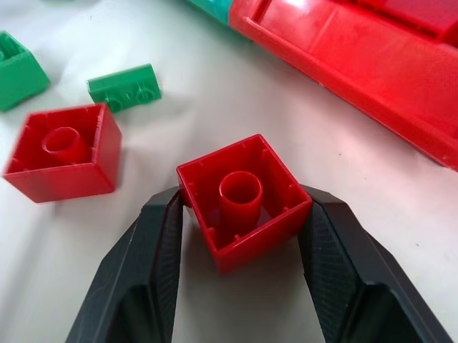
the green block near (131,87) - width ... 1.7 cm
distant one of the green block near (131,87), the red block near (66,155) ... The green block
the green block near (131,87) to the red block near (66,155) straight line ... 4.9 cm
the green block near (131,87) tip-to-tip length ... 3.1 cm
